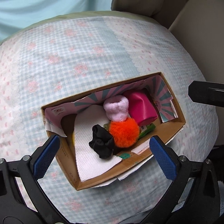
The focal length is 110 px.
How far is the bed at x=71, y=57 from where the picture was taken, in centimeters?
31.0 cm
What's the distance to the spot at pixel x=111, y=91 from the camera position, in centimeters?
24.3 cm
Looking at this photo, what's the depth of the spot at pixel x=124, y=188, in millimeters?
257 mm
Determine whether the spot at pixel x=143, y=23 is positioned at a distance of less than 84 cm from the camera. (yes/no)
Yes
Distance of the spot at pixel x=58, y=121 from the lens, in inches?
9.2 in
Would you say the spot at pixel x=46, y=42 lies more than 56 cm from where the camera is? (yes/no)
No
